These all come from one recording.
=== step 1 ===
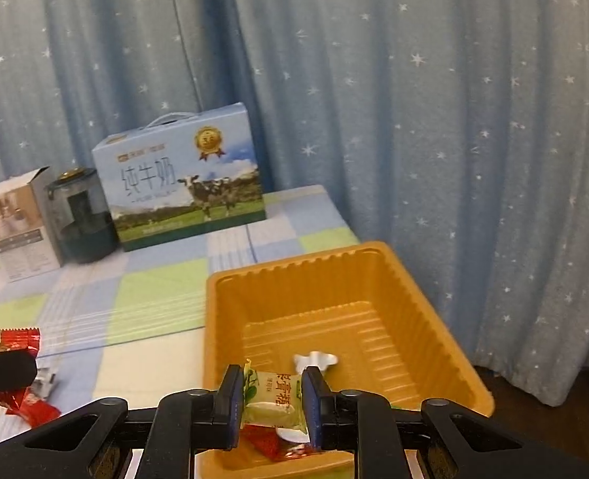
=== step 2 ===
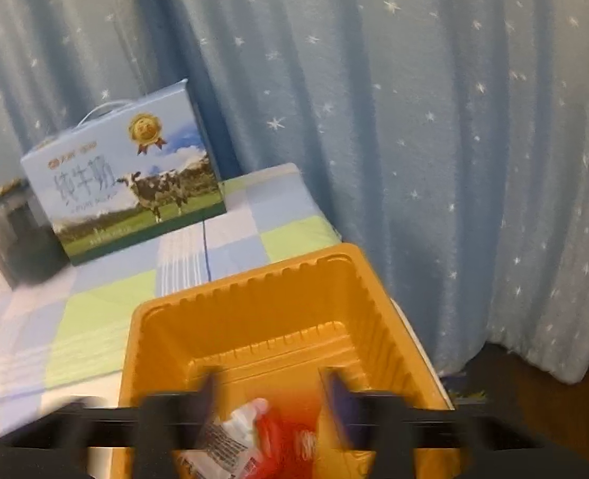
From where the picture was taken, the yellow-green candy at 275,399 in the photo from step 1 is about 12.5 centimeters away.
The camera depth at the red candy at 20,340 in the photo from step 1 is 16.2 centimeters.
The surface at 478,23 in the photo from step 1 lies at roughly 68.9 centimeters from the camera.
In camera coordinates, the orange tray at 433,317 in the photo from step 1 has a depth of 33.9 centimeters.
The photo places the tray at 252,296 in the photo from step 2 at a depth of 35.1 centimeters.
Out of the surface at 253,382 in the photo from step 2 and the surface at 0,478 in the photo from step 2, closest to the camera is the surface at 0,478 in the photo from step 2.
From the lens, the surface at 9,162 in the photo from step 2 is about 78.8 centimeters away.
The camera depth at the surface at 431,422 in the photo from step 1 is 7.8 centimeters.
